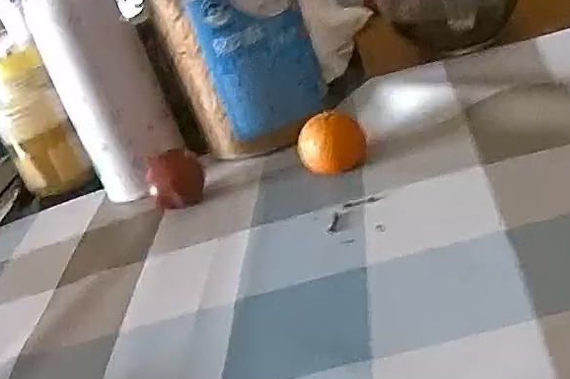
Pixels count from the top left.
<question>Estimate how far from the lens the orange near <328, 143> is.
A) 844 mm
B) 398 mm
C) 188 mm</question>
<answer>B) 398 mm</answer>
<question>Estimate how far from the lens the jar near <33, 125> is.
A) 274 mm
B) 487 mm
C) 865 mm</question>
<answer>B) 487 mm</answer>
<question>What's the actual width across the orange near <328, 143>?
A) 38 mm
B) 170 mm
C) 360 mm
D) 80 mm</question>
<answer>A) 38 mm</answer>
